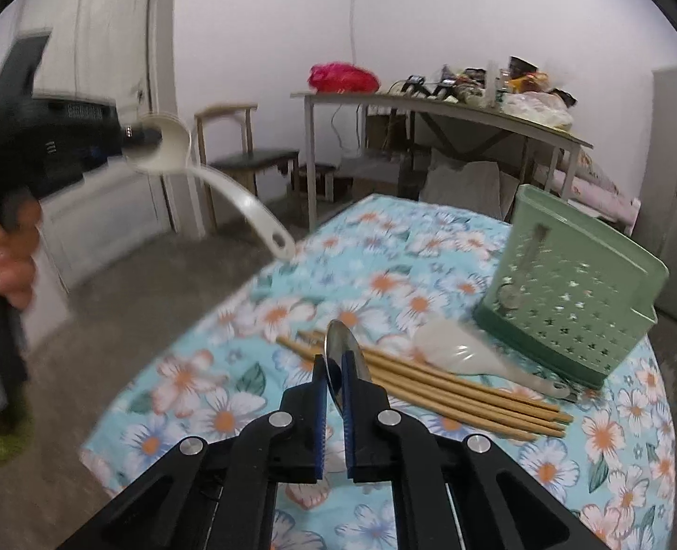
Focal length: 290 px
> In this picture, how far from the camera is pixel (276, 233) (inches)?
About 6 in from the camera.
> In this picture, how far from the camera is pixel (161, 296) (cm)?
It's roughly 106 cm from the lens.
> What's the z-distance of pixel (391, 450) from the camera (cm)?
Its depth is about 7 cm.
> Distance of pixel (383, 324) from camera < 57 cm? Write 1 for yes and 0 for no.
1
